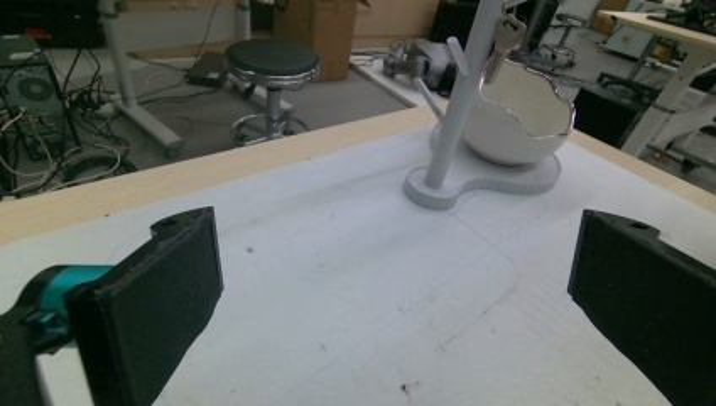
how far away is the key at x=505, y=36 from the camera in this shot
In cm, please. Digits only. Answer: 27.9
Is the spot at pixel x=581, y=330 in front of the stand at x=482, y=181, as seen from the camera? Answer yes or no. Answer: Yes.
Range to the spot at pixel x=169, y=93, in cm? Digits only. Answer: 184.9
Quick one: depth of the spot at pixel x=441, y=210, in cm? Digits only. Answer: 37.6
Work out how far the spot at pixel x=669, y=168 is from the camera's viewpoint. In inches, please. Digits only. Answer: 81.3
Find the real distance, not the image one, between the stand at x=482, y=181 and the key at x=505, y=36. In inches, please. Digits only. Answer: 6.7
